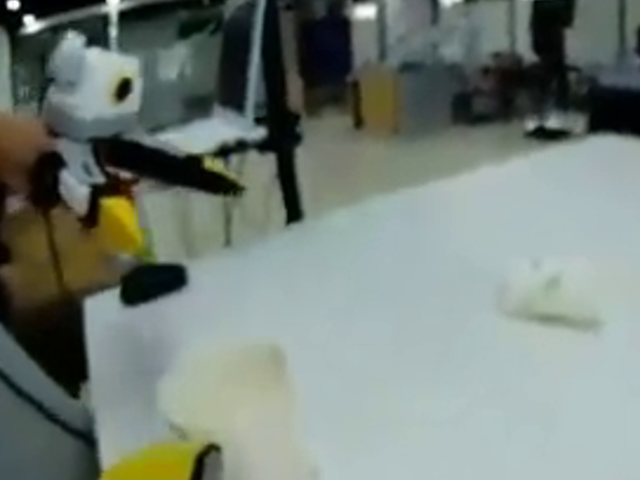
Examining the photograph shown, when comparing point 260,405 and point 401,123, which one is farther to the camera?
point 401,123

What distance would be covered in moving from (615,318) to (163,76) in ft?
22.008

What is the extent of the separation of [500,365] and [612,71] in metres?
4.640

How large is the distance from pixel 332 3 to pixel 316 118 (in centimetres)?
150.4

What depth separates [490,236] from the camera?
0.615 meters

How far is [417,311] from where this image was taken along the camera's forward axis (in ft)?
1.557

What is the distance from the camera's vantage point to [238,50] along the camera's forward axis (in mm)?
780

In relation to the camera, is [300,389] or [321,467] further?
[300,389]

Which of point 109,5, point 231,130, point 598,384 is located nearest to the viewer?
point 598,384

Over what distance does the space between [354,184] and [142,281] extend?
11.079 ft

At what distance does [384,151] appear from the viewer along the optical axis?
4.878 metres

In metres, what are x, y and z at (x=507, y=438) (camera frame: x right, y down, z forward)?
(0.115, 0.133, 0.294)

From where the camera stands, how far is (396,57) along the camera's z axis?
5796 millimetres

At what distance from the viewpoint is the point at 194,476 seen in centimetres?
9.9

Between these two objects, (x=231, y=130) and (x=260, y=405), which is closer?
(x=260, y=405)

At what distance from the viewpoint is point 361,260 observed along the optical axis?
62.0 centimetres

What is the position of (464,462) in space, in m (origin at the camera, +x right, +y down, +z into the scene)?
(0.083, 0.142, 0.286)

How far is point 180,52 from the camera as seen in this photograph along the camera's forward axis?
621.1 cm

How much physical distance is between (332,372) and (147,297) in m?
0.314

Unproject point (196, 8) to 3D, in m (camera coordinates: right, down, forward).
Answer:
(-1.872, -2.972, 6.096)

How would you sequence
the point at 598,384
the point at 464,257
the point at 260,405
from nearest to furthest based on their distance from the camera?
the point at 260,405
the point at 598,384
the point at 464,257

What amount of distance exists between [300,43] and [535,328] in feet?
20.832

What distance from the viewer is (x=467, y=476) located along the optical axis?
27.4 centimetres
